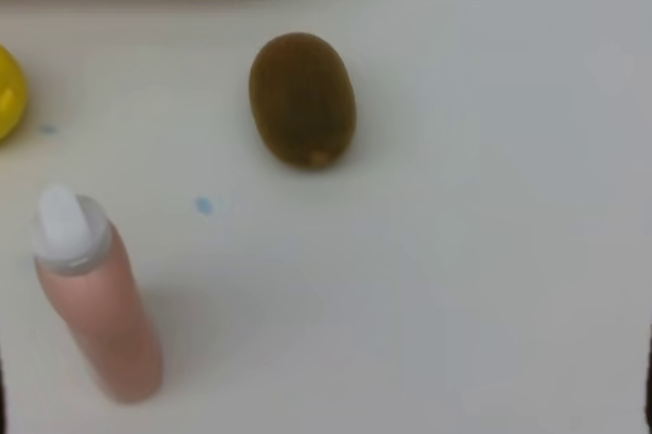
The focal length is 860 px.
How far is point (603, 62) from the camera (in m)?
0.524
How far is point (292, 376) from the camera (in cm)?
39.4
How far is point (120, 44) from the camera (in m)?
0.508
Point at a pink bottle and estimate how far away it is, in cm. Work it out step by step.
Location: (82, 266)
Edge pixels: (55, 308), (134, 279)
Apparent size = sqrt((134 - 55)^2 + (308 - 279)^2) = 84 px
Actual size: about 2.9 cm
Distance from the camera = focal length * actual size / apparent size = 860 * 2.9 / 84 = 29.7 cm
